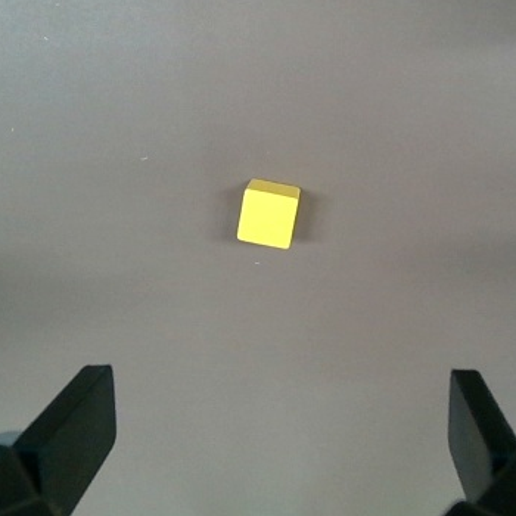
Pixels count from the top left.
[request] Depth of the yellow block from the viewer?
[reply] 52.2 centimetres.
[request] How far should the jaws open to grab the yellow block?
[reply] 4.7 centimetres.
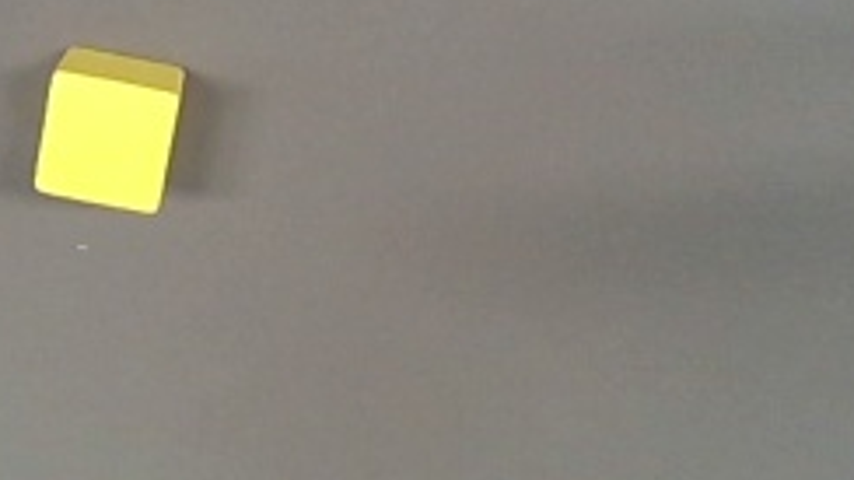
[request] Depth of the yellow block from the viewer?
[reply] 52.2 centimetres.
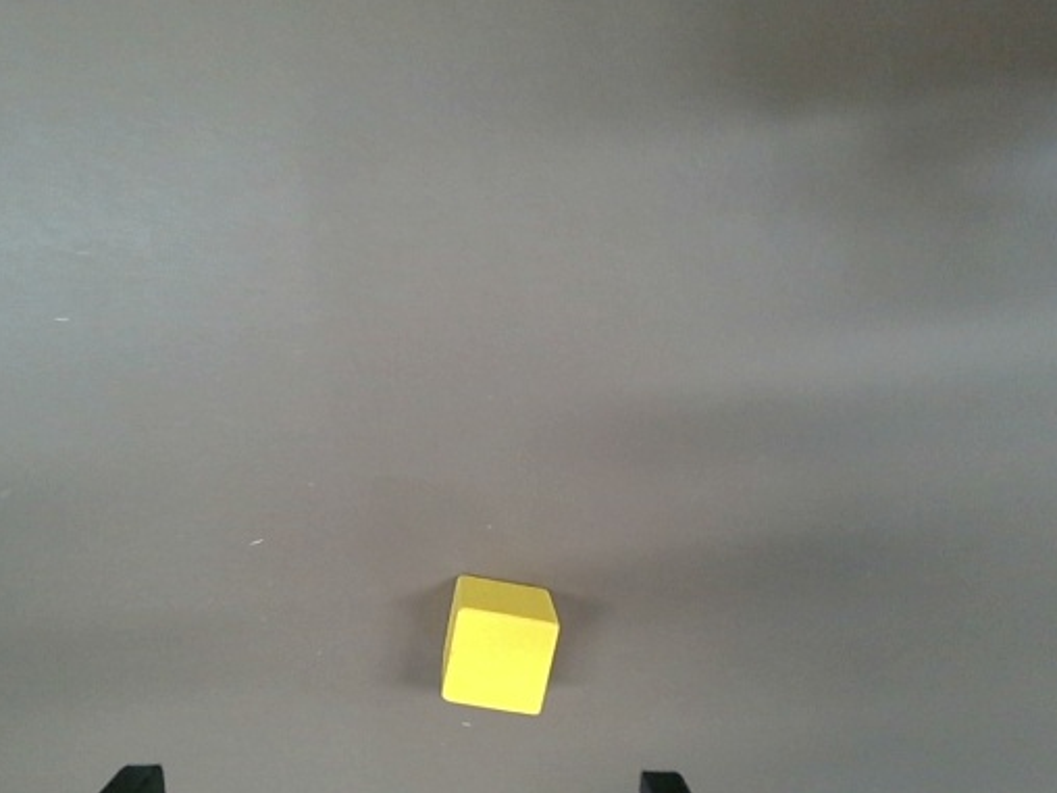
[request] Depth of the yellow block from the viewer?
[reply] 38.4 centimetres.
